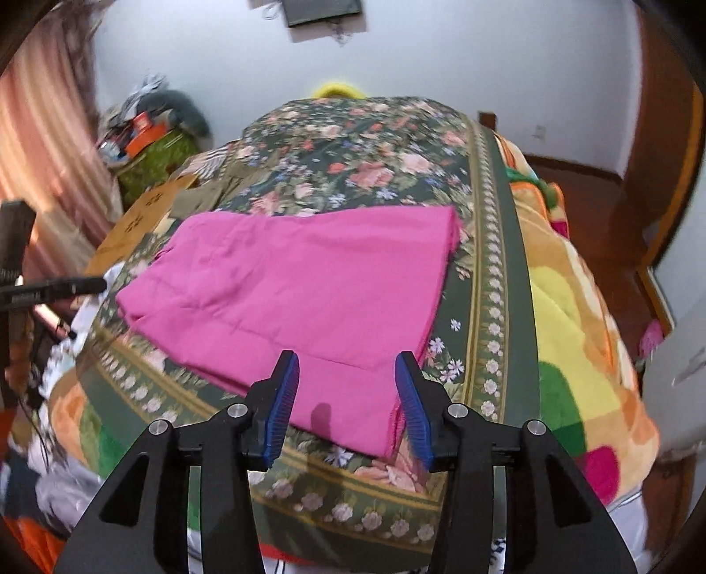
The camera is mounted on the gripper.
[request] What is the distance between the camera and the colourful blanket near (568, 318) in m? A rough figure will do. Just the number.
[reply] 0.21
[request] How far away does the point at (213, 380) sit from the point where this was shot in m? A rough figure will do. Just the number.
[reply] 0.17
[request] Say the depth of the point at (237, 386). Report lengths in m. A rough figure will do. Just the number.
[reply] 0.17
